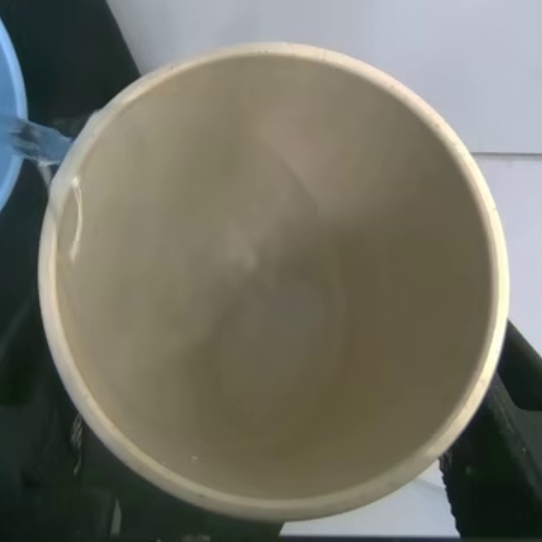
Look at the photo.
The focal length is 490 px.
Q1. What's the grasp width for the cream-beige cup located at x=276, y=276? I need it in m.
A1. Something like 0.071 m.

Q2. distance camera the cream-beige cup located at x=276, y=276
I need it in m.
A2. Depth: 0.122 m.

